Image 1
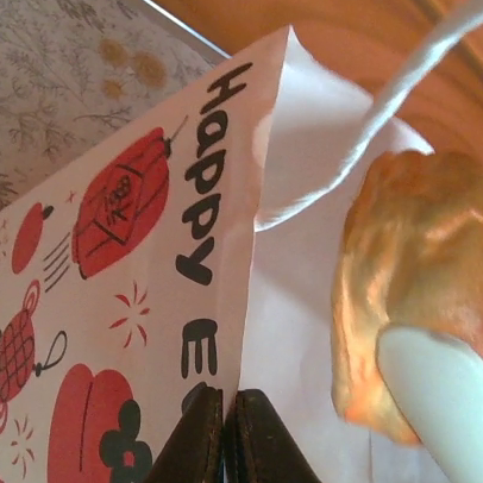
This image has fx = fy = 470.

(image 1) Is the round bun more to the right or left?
Right
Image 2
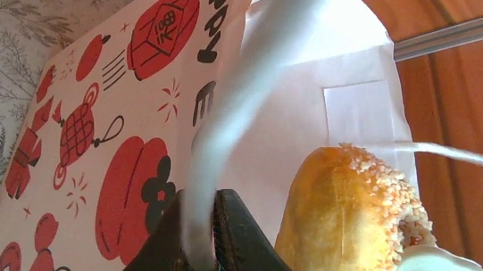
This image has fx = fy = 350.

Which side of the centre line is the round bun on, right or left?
Right
